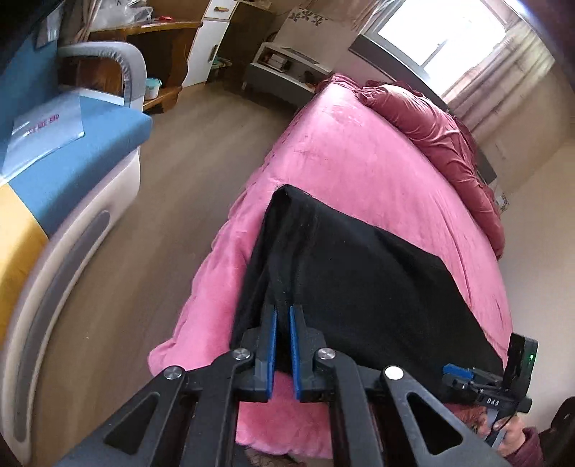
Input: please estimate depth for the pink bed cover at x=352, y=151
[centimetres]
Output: The depth is 46.3 centimetres.
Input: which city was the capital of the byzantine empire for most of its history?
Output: it was constantinople, which is now istanbul.
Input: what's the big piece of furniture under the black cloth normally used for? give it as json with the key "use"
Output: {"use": "sleeping"}
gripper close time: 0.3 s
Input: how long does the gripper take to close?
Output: 0.3 s
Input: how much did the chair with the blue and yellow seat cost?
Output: can't tell from the photo
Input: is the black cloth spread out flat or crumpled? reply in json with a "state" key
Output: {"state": "crumpled"}
